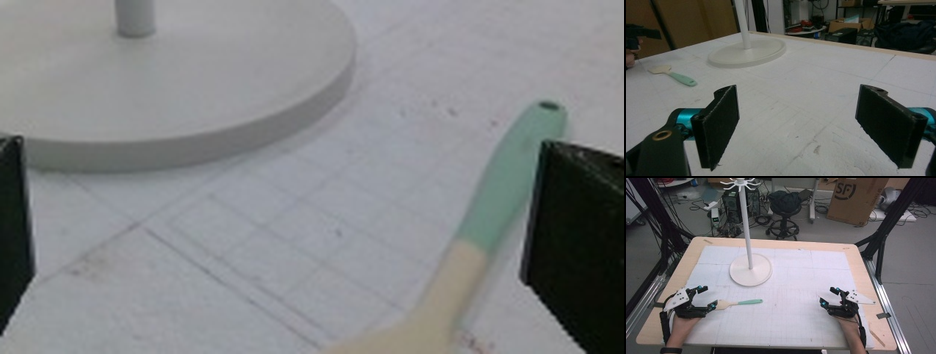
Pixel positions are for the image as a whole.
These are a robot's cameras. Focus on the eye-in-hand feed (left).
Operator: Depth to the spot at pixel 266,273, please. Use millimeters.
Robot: 187 millimeters
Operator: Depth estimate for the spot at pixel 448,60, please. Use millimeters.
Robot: 316 millimeters
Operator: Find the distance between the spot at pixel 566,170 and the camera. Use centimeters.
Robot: 10 centimeters
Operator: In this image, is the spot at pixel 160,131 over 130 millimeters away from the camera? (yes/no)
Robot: yes
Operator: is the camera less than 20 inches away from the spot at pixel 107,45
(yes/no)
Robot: yes
